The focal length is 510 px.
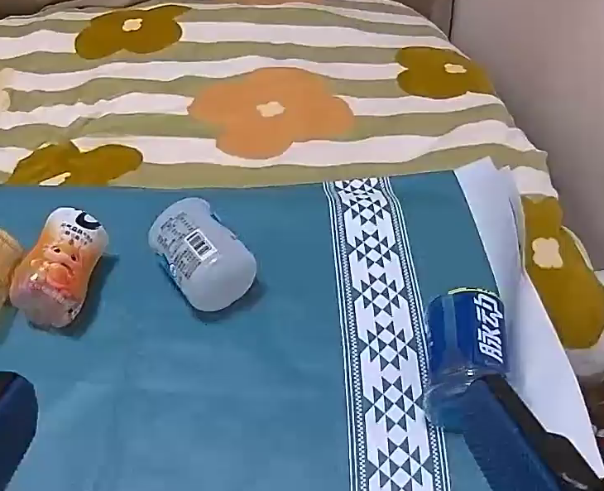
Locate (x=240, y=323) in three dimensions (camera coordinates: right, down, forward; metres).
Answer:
(-0.048, 0.062, 0.398)

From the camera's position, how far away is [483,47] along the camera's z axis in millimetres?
1256

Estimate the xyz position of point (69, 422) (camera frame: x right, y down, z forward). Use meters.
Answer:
(-0.166, 0.131, 0.327)

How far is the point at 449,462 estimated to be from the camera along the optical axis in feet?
1.081

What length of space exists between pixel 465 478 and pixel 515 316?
0.123 metres

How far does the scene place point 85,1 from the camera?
1.220 metres

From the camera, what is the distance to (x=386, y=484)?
12.52 inches

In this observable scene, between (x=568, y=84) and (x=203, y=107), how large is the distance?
0.759 metres

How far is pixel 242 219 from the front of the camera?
47.3 centimetres

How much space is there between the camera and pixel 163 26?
42.26 inches

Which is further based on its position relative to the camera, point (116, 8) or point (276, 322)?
point (116, 8)

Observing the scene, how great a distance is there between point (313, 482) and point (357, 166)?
0.576 metres

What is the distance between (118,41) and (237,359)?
93.2 cm

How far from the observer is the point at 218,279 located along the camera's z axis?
37.0 centimetres

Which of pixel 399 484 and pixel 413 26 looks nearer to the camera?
pixel 399 484

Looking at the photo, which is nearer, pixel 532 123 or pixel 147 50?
pixel 147 50

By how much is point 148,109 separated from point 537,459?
92.2 cm

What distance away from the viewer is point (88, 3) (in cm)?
121.3

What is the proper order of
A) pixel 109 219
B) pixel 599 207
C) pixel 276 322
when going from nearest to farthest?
pixel 276 322
pixel 109 219
pixel 599 207

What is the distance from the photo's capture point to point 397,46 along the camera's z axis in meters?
1.108

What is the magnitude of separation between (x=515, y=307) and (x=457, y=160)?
0.479 m

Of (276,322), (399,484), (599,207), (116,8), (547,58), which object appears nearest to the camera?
(399,484)

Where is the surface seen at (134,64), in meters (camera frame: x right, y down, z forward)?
(-0.349, -0.386, 0.989)
